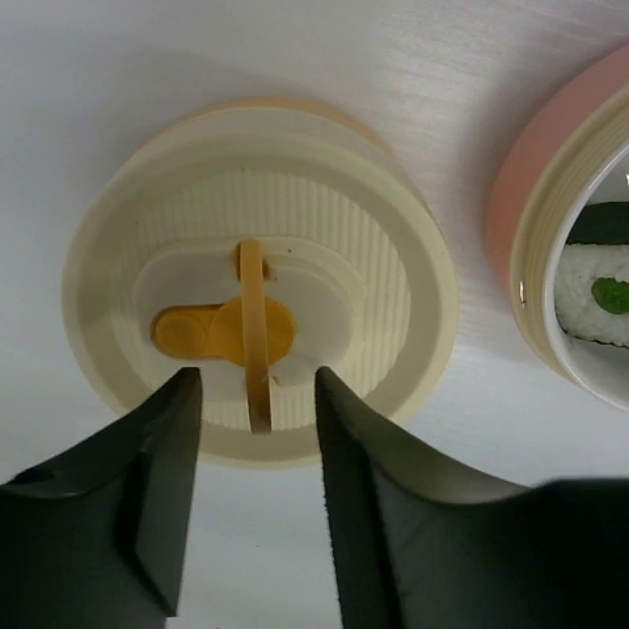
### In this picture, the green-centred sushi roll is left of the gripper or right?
right

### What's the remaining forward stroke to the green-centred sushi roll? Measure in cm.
2.6

